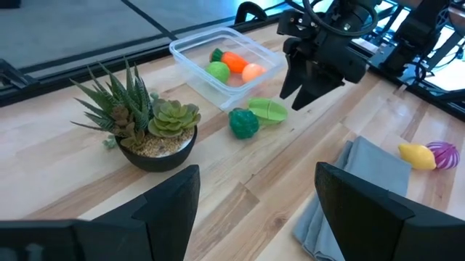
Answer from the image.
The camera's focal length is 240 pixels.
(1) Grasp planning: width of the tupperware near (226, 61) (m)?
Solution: Maybe 0.159 m.
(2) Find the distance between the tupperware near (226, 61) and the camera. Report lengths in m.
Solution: I'd say 0.493 m.
